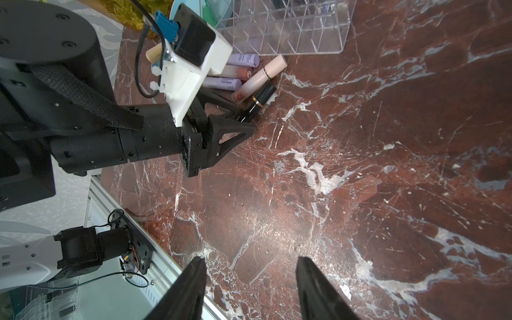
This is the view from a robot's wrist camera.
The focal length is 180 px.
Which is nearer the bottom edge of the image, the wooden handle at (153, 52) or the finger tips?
The finger tips
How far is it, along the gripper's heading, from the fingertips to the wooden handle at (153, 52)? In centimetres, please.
Around 32.3 cm
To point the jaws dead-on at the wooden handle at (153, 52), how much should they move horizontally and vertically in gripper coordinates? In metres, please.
Left by 0.183 m, up by 0.107 m
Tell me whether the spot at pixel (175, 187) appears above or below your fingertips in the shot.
Above
